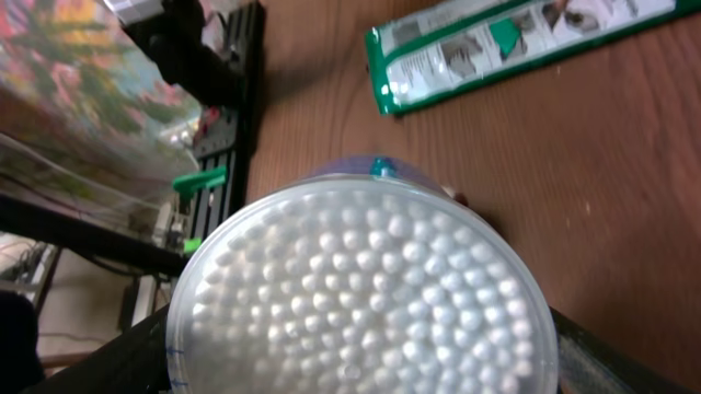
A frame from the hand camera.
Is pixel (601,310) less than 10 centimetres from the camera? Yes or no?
No.

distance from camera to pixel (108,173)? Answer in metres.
1.728 metres.

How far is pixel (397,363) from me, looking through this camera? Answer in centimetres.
Estimated at 7.3 centimetres.

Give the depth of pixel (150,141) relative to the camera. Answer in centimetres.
Somewhere near 155.6 centimetres.

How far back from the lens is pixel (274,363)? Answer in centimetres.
Pixel (274,363) sits about 7.5 centimetres away.

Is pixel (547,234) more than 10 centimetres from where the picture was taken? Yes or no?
Yes.

